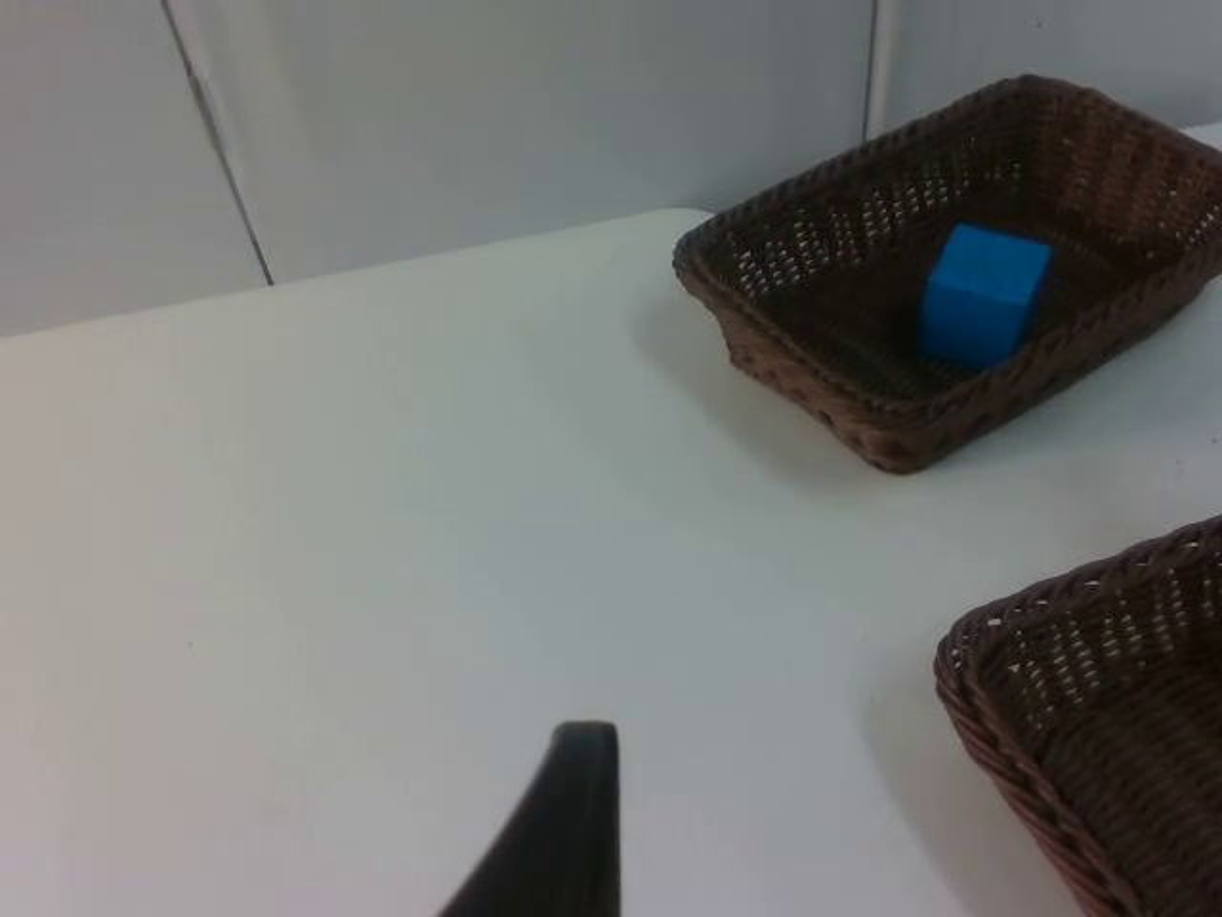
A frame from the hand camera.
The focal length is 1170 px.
how wide is the blue cube at (984, 297), more than 0.1 meters? Answer: no
